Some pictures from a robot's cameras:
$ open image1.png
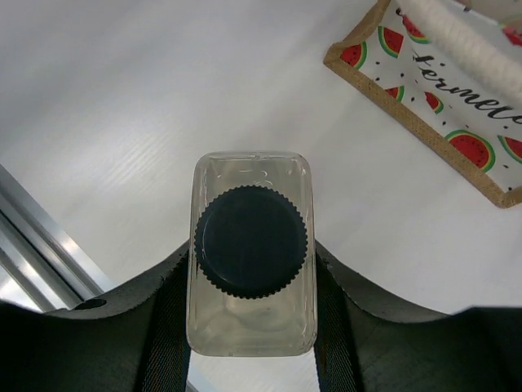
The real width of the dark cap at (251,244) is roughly 1.3 inches.
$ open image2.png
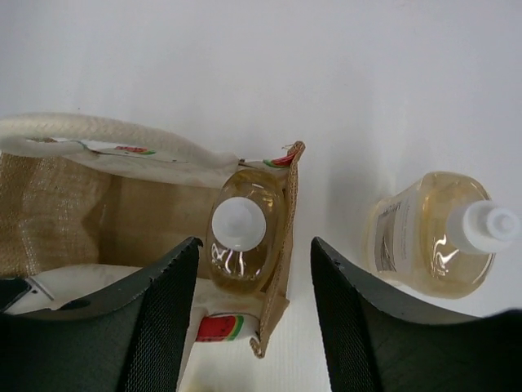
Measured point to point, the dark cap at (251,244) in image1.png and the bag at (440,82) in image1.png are 8.7 inches apart.
